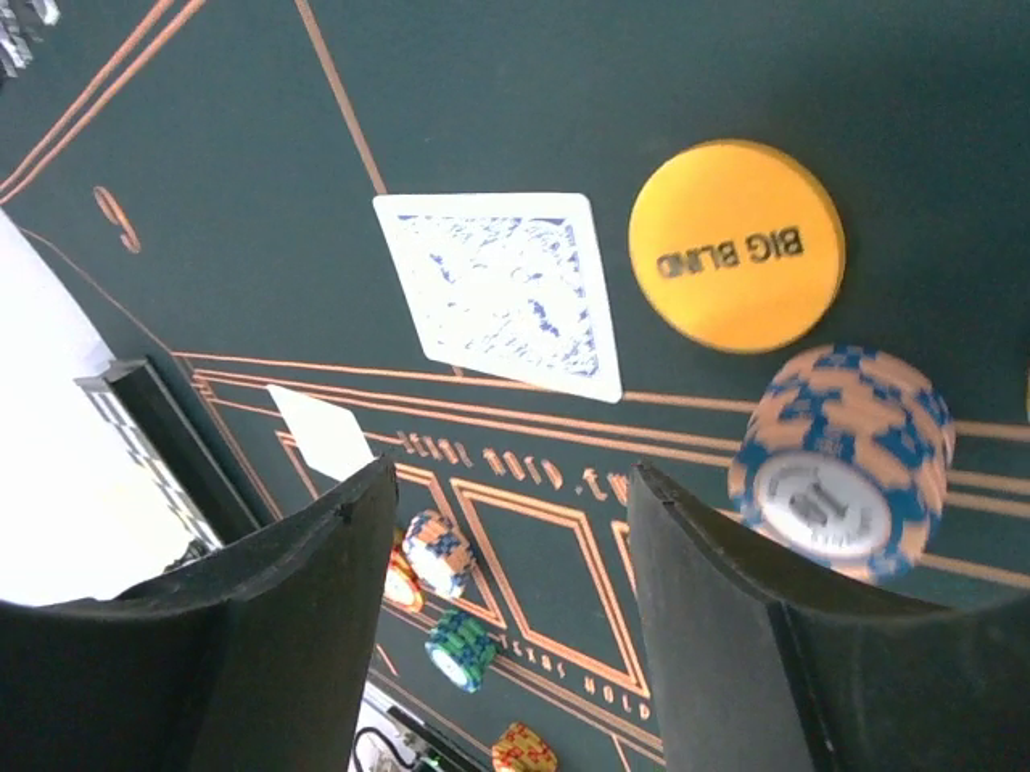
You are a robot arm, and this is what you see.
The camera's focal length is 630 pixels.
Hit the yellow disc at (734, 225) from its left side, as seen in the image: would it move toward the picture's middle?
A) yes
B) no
B)
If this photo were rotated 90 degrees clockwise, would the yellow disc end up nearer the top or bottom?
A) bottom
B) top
A)
